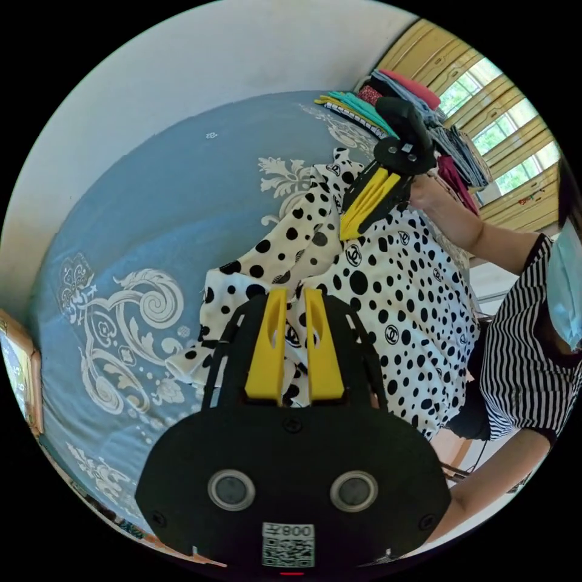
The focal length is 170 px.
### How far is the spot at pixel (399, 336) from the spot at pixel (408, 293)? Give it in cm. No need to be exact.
The distance separating the spot at pixel (399, 336) and the spot at pixel (408, 293) is roughly 11 centimetres.

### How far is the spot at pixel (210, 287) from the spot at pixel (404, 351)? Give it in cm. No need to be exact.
The distance separating the spot at pixel (210, 287) and the spot at pixel (404, 351) is roughly 41 centimetres.

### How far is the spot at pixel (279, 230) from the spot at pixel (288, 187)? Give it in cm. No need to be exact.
The distance separating the spot at pixel (279, 230) and the spot at pixel (288, 187) is roughly 12 centimetres.

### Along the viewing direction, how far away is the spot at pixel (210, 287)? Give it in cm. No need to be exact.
The camera depth at the spot at pixel (210, 287) is 21 centimetres.

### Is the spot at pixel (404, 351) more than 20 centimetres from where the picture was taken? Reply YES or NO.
YES.

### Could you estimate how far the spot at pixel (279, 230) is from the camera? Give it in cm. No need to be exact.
The spot at pixel (279, 230) has a depth from the camera of 28 centimetres.

